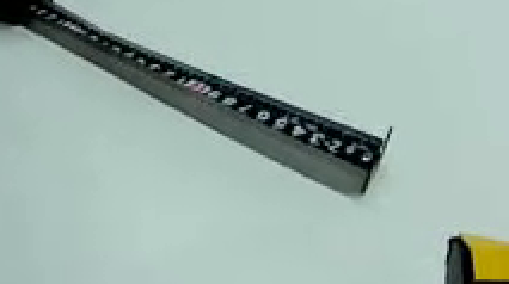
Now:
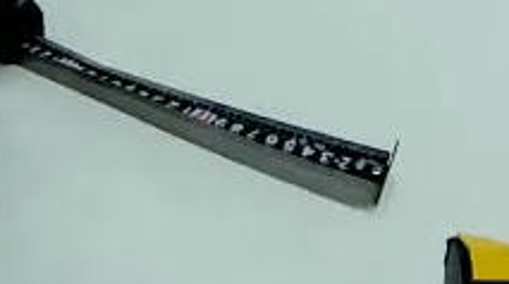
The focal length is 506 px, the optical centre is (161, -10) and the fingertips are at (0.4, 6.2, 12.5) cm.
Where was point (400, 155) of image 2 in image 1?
[392, 142]
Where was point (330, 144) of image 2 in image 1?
[322, 125]
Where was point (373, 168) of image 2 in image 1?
[364, 153]
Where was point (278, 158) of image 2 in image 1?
[269, 136]
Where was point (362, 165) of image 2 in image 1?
[352, 150]
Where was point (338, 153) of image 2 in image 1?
[329, 136]
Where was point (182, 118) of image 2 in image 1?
[178, 88]
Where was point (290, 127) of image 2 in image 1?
[283, 105]
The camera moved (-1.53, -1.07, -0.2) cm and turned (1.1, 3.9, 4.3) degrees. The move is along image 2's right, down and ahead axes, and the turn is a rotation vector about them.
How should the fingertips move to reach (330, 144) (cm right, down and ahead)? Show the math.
Match in image 1: (322, 125)
Lens distortion: too large to triangulate
Depth: about 23.0 cm
Right of the camera: about 8.3 cm
Down from the camera: about 7.5 cm
From the fingertips = (right, down, depth) - fingertips = (8.3, 7.5, 23.0) - (0.4, 6.2, 12.5) = (7.9, 1.3, 10.5) cm
Between the fingers? no
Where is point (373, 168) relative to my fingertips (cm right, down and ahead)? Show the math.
Match in image 1: (364, 153)
Lens distortion: too large to triangulate
Depth: about 21.1 cm
Right of the camera: about 9.9 cm
Down from the camera: about 8.3 cm
From the fingertips = (right, down, depth) - fingertips = (9.9, 8.3, 21.1) - (0.4, 6.2, 12.5) = (9.5, 2.1, 8.6) cm
Between the fingers? no
